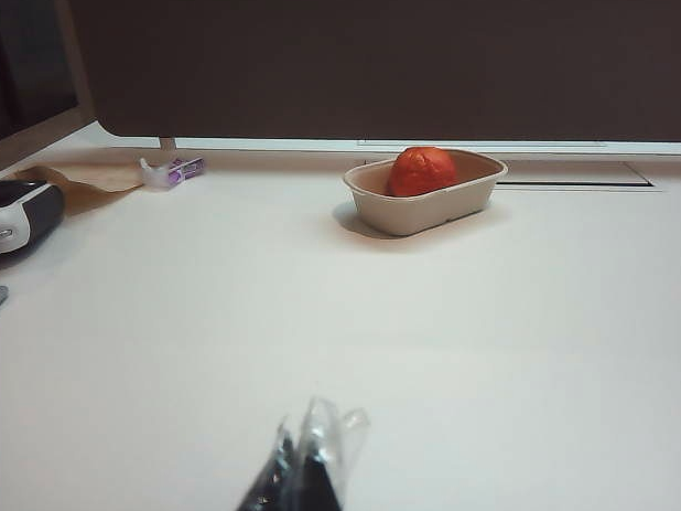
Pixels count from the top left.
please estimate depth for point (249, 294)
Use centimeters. ~43.1 cm
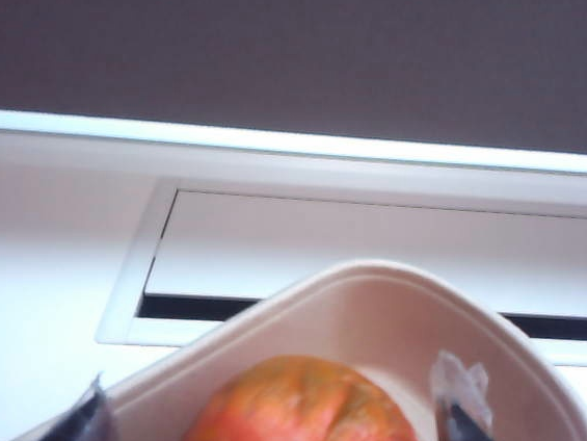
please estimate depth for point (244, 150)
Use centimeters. ~31.8 cm
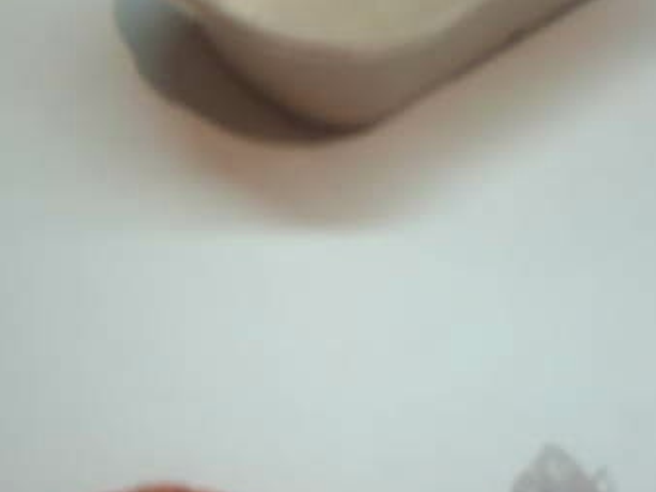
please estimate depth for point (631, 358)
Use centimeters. ~22.1 cm
